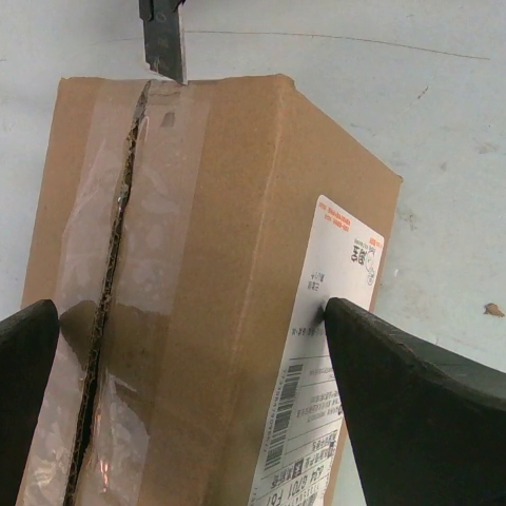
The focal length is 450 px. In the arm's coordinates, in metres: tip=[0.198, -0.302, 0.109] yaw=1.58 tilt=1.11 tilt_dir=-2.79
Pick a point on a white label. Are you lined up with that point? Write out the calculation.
White label: at (292, 474)
Going straight down, the gripper lands at: (190, 307)
Error right in the image ~ 0.023 m
Error up in the image ~ -0.055 m
Image right, in the arm's axes = (cos(yaw), sin(yaw)) = (cos(1.58), sin(1.58)) = (-0.009, 1.000)
Image up, in the arm's axes = (-sin(yaw), cos(yaw)) = (-1.000, -0.009)
Move = error right * image right + error up * image up = 0.023 * (-0.009, 1.000) + (-0.055) * (-1.000, -0.009) = (0.055, 0.023) m
New position = tip + move = (0.198, -0.302) + (0.055, 0.023) = (0.253, -0.279) m
Distance to move = sqrt(0.055**2 + 0.023**2) = 0.060 m
Lined up (within 0.02 m)? 0.060 >= 0.02, so no
